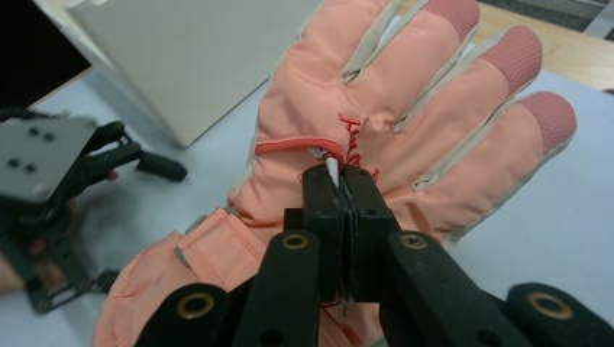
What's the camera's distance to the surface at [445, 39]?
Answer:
0.114 m
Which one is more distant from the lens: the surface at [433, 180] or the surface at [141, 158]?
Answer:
The surface at [141, 158]
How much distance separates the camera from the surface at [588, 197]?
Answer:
0.230 m
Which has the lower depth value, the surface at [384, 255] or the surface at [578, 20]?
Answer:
The surface at [384, 255]
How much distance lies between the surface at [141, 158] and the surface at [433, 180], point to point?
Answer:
0.238 m
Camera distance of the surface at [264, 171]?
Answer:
0.121 m
